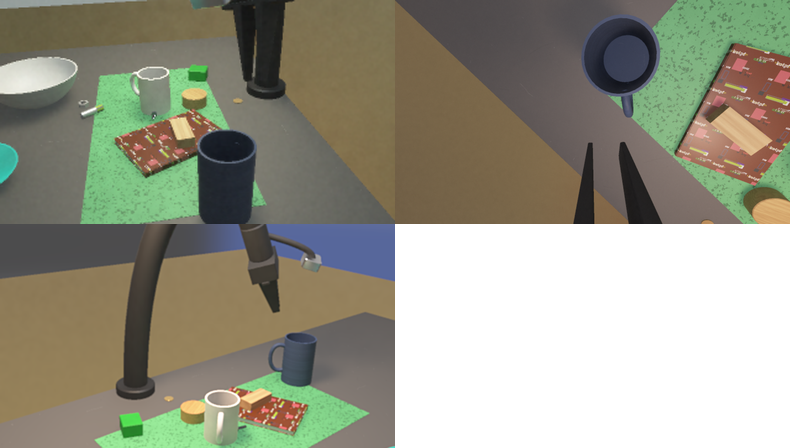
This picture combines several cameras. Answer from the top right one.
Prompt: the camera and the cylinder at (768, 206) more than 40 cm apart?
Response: No

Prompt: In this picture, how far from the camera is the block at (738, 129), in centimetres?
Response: Around 23.3 cm

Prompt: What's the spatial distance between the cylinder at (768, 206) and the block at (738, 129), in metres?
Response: Around 0.132 m

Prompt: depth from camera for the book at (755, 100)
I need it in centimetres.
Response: Around 23.6 cm

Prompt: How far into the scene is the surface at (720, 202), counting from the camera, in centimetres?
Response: Around 29.9 cm

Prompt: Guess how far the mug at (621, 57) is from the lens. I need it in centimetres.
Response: Around 26.9 cm

